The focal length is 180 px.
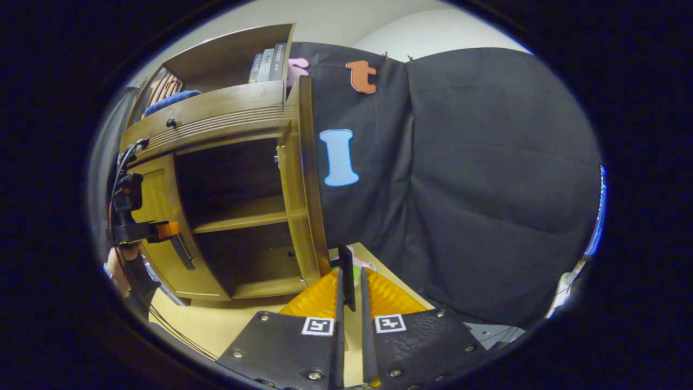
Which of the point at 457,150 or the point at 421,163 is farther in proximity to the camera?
the point at 421,163

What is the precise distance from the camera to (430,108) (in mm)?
681

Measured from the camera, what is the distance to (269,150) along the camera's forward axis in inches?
19.62

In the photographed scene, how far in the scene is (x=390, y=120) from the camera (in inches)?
29.88

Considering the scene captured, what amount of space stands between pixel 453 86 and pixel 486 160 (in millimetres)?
433

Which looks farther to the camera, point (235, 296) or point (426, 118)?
point (426, 118)

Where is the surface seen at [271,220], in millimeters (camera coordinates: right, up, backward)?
(-166, -54, -352)

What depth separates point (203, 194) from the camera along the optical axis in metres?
0.44

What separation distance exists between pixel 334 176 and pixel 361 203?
20.9cm

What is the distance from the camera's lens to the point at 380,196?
0.88 meters

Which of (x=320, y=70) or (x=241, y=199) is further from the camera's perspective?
(x=320, y=70)

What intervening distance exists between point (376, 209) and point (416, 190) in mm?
244

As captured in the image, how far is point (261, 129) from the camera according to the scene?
27.7 cm

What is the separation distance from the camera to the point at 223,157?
0.44 m

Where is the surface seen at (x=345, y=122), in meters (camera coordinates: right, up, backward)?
(-0.006, 0.393, -0.708)

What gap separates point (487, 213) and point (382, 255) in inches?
26.24

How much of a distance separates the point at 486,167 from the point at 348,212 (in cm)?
68.6

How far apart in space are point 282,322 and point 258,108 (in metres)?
0.37

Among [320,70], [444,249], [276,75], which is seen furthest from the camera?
[444,249]

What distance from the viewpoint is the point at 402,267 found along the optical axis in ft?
3.41

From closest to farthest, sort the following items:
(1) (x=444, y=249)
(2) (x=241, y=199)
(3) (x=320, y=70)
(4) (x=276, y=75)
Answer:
(4) (x=276, y=75), (2) (x=241, y=199), (3) (x=320, y=70), (1) (x=444, y=249)

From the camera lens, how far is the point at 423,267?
89.6cm

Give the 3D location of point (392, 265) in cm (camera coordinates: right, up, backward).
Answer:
(29.7, -49.4, -103.1)
